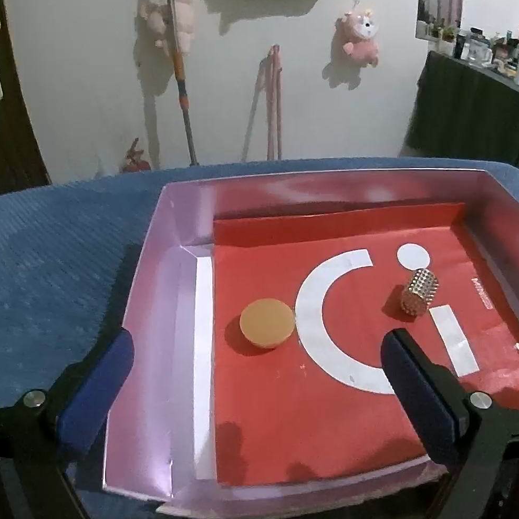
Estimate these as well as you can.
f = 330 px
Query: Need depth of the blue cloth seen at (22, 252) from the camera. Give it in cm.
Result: 29.9cm from the camera.
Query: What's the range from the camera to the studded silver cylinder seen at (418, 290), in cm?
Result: Roughly 22.2cm.
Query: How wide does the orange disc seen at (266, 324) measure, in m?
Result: About 0.039m.
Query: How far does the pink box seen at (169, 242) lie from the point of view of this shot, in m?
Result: 0.262m or so.
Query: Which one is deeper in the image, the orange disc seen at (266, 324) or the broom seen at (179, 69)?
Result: The broom is further.
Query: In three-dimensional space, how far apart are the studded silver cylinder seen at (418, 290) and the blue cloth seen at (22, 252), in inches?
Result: ~15.6in
